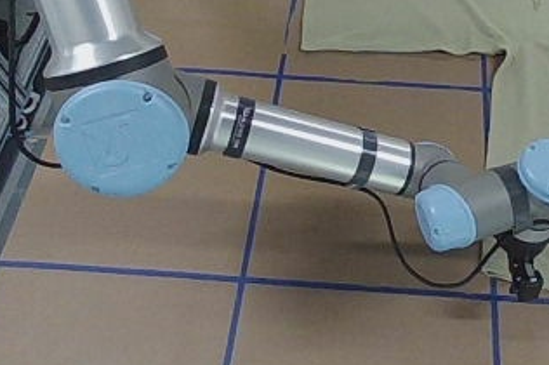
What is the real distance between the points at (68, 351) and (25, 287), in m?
0.133
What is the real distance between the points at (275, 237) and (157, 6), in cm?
59.3
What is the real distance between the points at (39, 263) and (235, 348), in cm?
35.6
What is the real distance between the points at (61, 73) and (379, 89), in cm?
71.6
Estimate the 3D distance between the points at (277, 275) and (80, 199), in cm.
37.2
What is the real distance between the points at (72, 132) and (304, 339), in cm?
54.0
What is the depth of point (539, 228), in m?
0.797
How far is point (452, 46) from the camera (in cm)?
129.5
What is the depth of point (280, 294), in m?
1.006
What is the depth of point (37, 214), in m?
1.083
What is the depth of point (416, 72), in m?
1.262
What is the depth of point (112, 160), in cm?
59.5
